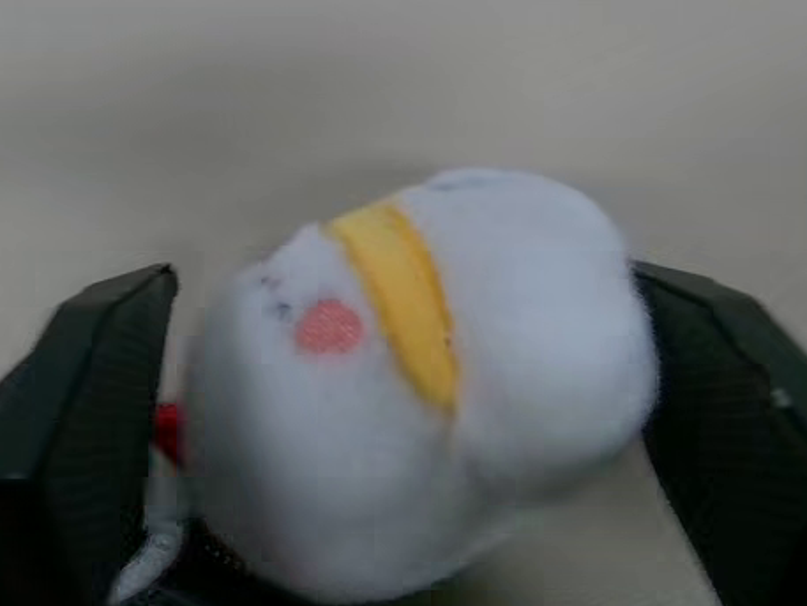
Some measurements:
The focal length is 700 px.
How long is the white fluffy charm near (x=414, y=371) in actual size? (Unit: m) 0.065
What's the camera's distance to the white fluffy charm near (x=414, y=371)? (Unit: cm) 7.6
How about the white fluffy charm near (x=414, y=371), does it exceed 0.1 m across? no
